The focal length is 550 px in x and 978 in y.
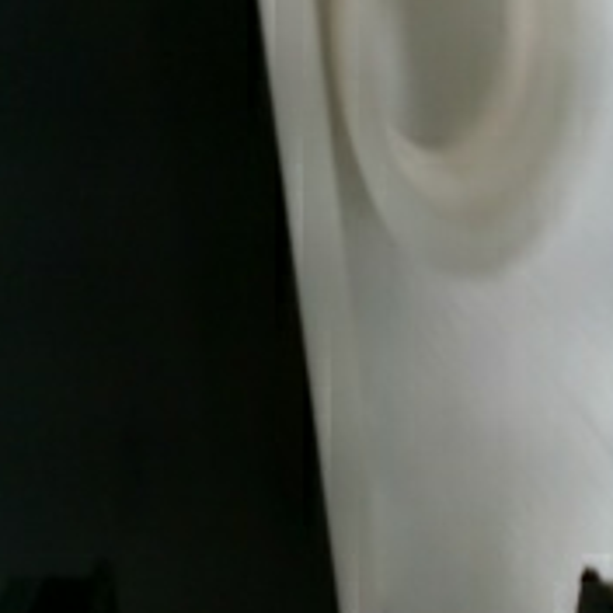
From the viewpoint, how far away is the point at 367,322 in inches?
3.97

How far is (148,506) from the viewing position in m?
0.108

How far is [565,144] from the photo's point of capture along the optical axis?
0.096m

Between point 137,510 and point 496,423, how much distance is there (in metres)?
0.070

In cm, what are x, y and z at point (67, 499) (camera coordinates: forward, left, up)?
(10.7, 4.6, -2.1)

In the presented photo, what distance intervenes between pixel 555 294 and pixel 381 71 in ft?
0.131

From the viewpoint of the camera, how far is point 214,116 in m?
0.094

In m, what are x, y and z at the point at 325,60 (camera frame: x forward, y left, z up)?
(0.092, -0.003, 0.023)

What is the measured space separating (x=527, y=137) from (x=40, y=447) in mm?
95

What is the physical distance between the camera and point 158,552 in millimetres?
109

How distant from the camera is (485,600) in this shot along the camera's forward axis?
0.111 m

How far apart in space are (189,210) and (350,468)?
1.61 inches

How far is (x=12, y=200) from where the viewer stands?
0.316ft

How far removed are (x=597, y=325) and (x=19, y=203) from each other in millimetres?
105

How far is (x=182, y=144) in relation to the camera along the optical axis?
0.312ft

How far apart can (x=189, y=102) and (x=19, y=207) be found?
0.032 metres

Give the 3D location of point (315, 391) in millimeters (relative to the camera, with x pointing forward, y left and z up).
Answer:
(104, -2, -9)

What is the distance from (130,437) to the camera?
0.105 m
